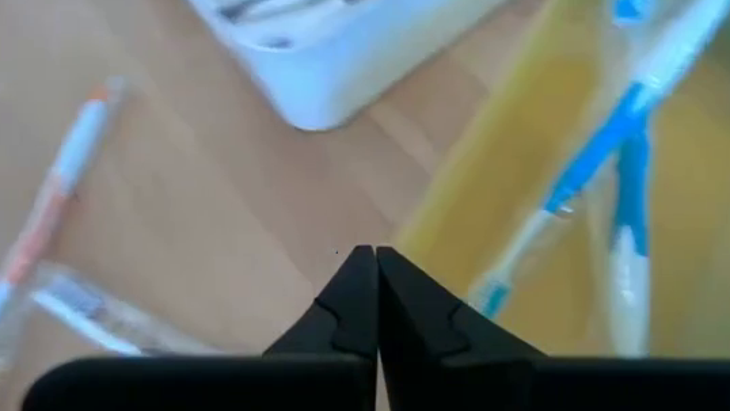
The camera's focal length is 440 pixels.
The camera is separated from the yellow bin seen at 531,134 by 23 centimeters.
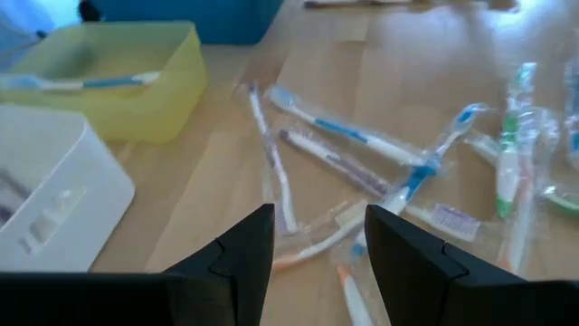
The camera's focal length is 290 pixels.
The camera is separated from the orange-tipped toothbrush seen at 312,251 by 21 centimeters.
